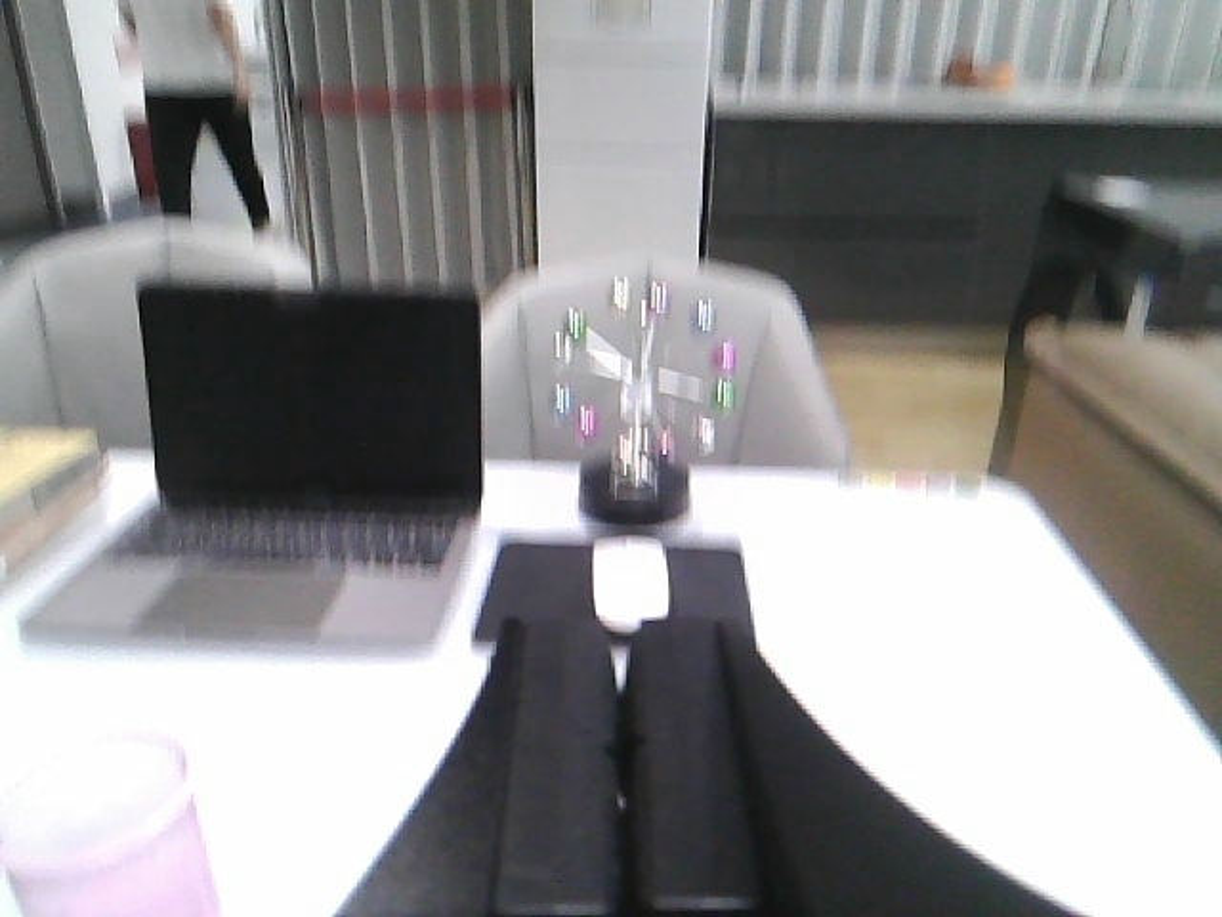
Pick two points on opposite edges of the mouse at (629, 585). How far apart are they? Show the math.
Real span ≈ 5.8 cm
Opposite edges: (592, 585), (669, 585)
Apparent span = 669 − 592 = 77 px
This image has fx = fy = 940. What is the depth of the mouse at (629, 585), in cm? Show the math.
Depth = focal length × real span ÷ apparent span = 940 × 5.8 ÷ 77 = 70.8 cm
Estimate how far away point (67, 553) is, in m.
0.800
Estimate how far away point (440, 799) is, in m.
0.082
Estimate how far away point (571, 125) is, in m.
3.172
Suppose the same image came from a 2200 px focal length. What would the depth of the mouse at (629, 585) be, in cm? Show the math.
Depth = focal length × real span ÷ apparent span = 2200 × 5.8 ÷ 77 = 165.7 cm
